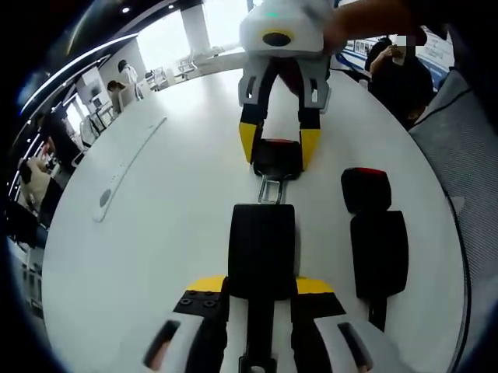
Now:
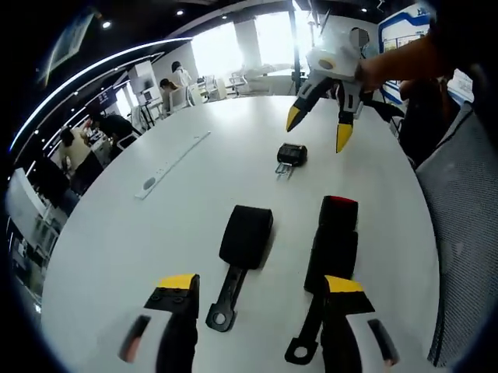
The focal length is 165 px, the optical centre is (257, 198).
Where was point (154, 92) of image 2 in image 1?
[103, 97]
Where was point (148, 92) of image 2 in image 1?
[97, 98]
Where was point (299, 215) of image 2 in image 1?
[318, 200]
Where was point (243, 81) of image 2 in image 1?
[193, 66]
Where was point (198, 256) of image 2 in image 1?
hidden
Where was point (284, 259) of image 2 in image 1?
[320, 268]
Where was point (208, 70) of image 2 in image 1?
[155, 63]
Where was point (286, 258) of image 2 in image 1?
[322, 264]
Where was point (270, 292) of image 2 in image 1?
hidden
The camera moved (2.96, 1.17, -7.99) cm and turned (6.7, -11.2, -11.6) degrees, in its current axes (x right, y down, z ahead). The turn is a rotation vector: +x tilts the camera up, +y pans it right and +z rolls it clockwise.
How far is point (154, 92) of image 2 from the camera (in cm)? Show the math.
In image 1: (103, 97)
Lens distortion: too large to triangulate
Depth by eye ≈ 235.5 cm
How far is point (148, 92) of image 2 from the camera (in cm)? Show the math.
In image 1: (97, 98)
Lens distortion: too large to triangulate
Depth by eye ≈ 225.6 cm
